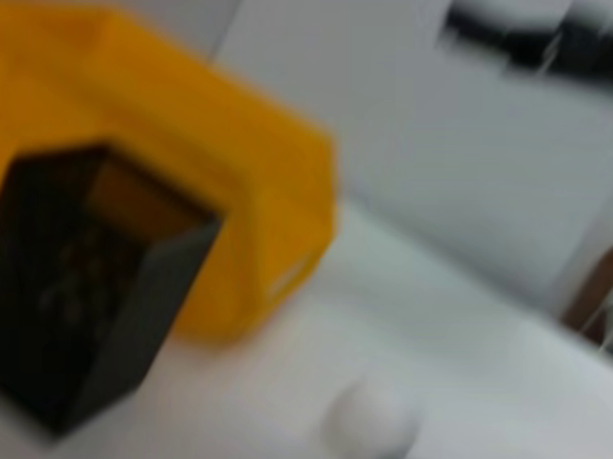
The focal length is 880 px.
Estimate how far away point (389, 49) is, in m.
0.87
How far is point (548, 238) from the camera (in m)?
0.85
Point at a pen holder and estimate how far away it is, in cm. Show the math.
Position in the image: (76, 283)
Edges: (11, 404), (132, 160)
Size in pixels = √((132 − 11)² + (404 − 160)²) = 272 px
Actual size ≈ 12.1 cm
Depth = focal length × actual size / size in pixels = 880 × 12.1 / 272 = 39.1 cm
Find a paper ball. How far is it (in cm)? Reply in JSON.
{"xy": [371, 422], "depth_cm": 46.2}
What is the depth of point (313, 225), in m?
0.57
